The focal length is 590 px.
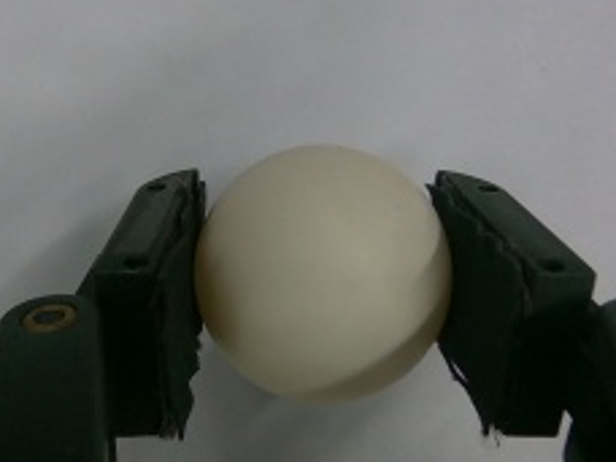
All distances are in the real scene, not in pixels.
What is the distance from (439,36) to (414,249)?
0.088 meters

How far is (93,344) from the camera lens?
6.4cm

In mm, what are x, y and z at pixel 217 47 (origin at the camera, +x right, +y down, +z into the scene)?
(-23, -46, 144)

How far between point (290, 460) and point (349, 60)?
0.309 feet

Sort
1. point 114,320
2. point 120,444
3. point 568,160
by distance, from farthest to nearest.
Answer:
point 568,160, point 120,444, point 114,320

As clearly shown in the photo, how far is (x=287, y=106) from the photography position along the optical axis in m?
0.142

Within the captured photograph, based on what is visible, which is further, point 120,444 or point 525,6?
point 525,6

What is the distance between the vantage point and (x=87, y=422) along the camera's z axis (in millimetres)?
54

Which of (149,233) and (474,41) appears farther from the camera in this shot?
(474,41)

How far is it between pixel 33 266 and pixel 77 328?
7.3 cm

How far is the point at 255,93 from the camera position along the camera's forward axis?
14.3 cm

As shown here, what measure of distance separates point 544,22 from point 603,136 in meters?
0.033

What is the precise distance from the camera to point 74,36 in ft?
0.465

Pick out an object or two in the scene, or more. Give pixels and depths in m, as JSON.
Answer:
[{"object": "cream-white ball", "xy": [320, 271], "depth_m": 0.076}]

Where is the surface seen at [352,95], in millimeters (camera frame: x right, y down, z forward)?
(11, -33, 144)

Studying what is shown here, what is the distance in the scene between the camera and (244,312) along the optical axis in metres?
0.081

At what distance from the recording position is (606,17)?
15.5cm

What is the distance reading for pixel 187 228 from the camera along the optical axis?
0.299 feet
